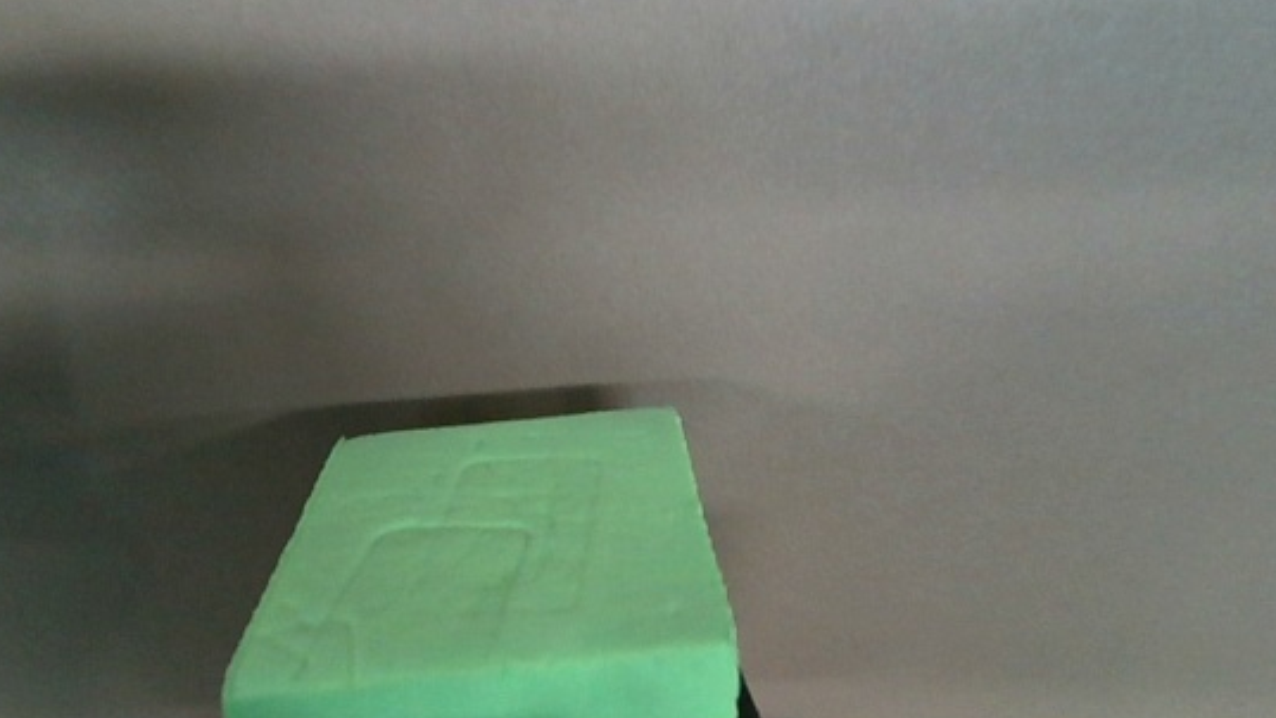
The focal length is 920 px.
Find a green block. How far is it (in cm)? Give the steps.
Pixel: (483, 695)
Edges: (238, 652), (735, 652)
Apparent span = 735 - 238 = 497 px
True span: about 5.8 cm
Depth = focal length * true span / apparent span = 920 * 5.8 / 497 = 10.7 cm
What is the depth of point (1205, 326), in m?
0.174
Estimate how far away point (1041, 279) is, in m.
0.172
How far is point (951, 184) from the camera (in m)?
0.165
